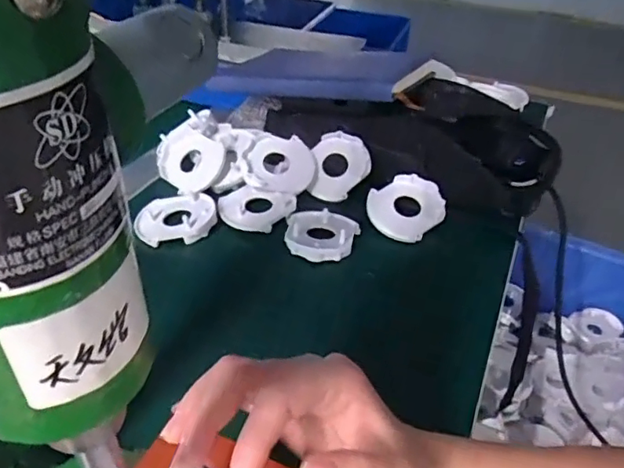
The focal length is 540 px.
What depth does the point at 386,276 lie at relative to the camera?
1.646 ft

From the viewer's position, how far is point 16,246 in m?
0.088

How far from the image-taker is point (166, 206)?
0.491m

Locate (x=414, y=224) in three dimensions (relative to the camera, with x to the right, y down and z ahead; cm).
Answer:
(9.2, -0.8, 48.4)

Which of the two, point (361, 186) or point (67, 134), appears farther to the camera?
point (361, 186)

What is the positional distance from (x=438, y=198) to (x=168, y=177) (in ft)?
0.853

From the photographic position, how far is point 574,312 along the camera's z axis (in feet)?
2.598

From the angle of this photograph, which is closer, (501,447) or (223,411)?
(223,411)

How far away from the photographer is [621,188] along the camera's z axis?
990 mm

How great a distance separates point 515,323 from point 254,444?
704 mm

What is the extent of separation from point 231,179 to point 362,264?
0.489 feet

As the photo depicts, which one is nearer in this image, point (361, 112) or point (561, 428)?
point (361, 112)

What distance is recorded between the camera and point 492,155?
54.2 centimetres

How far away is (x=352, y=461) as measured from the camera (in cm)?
19.5

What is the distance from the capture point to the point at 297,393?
21.8 centimetres

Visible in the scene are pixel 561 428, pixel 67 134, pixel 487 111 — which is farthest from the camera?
pixel 561 428

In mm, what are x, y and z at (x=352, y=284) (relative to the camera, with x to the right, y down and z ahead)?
(37, 47, 501)

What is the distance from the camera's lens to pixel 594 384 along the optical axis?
0.707 meters

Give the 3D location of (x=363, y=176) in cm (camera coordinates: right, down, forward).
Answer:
(5.0, -5.6, 52.2)

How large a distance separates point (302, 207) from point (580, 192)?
2.410ft

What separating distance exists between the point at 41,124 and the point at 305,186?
0.439m

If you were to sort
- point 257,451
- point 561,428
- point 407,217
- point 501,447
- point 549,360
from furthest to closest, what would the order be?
point 549,360 > point 561,428 > point 407,217 > point 501,447 > point 257,451

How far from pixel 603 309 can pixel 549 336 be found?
9.2cm
